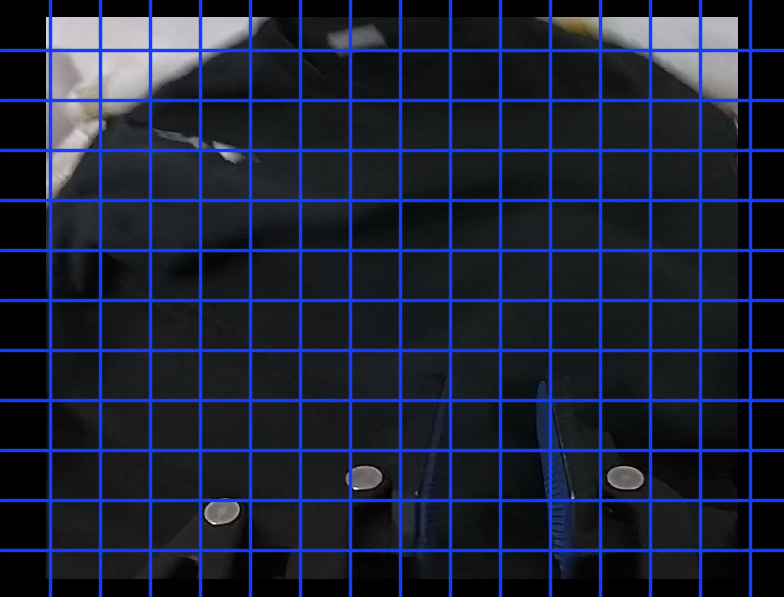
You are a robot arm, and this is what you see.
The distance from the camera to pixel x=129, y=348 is 8.4 inches.
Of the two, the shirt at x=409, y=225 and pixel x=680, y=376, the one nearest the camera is pixel x=680, y=376.
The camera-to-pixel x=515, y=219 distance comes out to 8.6 inches.
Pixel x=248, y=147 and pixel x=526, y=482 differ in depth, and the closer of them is pixel x=526, y=482.
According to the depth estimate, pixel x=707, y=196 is 7.9 inches from the camera.
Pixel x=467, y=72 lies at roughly 11.3 inches from the camera.
